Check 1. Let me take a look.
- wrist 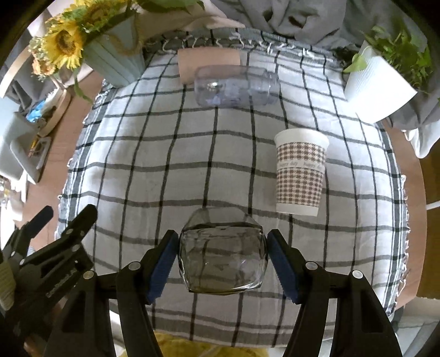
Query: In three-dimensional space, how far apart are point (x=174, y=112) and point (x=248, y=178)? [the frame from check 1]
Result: approximately 16.5 centimeters
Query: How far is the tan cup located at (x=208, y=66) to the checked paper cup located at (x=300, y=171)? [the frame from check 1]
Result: approximately 19.5 centimeters
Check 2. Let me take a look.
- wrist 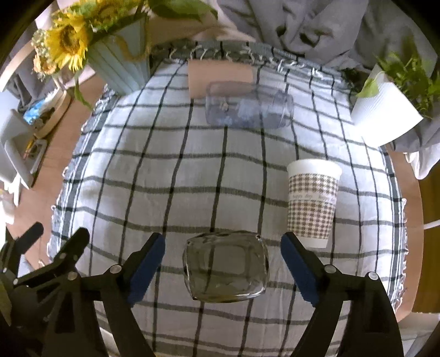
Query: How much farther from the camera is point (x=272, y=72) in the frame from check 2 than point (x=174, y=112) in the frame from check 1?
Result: 4.0 centimeters
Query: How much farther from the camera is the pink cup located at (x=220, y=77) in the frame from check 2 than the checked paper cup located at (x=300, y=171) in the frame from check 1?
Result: 5.3 centimeters
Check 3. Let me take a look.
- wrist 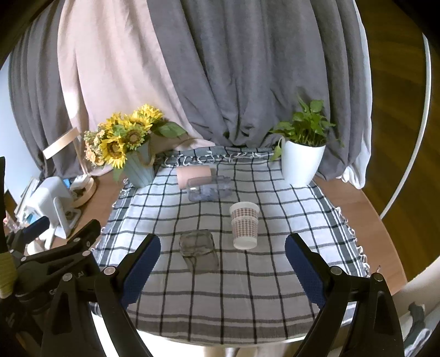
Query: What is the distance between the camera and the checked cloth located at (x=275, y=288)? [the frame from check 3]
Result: approximately 28.5 centimeters
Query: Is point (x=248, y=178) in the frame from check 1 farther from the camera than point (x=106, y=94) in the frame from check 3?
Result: no
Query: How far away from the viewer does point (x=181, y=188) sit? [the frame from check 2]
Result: approximately 21.8 centimeters
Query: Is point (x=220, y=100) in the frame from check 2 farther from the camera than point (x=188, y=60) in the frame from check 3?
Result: no
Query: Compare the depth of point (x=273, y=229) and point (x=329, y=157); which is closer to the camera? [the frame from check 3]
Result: point (x=273, y=229)
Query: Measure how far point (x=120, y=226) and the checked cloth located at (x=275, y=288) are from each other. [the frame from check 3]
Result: approximately 43.5 centimeters
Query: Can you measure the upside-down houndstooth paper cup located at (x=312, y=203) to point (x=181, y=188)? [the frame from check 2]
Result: approximately 15.9 centimeters
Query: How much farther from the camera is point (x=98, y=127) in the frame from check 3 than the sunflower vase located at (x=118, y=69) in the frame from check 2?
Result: 16.6 centimeters
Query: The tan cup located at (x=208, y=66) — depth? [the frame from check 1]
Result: approximately 20.1 centimeters
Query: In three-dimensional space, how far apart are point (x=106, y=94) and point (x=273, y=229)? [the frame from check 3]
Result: approximately 70.0 centimeters
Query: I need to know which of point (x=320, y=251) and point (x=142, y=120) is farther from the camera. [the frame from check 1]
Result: point (x=142, y=120)
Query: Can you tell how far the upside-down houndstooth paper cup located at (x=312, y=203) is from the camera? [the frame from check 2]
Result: approximately 15.7 centimeters
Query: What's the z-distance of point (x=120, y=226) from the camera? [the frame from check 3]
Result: approximately 42.7 centimeters
